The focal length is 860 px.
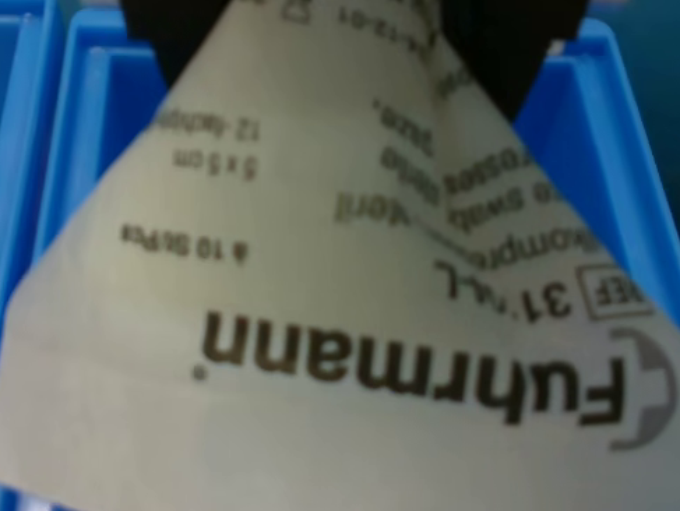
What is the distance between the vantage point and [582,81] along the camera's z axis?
0.240 m

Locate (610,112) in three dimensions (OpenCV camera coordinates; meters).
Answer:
(0.072, -0.038, 0.233)

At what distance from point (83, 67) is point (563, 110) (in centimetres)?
13.6

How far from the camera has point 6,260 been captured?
0.191 metres

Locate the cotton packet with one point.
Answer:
(348,342)

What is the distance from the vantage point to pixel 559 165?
25.1 centimetres

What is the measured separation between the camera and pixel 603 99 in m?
0.236

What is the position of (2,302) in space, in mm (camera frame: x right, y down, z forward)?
(-74, 10, 186)

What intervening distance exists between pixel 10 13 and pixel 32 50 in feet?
0.054

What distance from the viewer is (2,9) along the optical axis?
228 millimetres

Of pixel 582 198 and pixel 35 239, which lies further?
pixel 582 198

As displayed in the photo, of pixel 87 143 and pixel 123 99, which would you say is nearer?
pixel 87 143

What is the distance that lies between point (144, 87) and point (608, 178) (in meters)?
0.126

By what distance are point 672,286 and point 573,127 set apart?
0.061m

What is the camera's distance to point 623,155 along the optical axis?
0.224m

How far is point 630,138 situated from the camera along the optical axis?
0.728 feet

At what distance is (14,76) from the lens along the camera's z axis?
21.8 cm
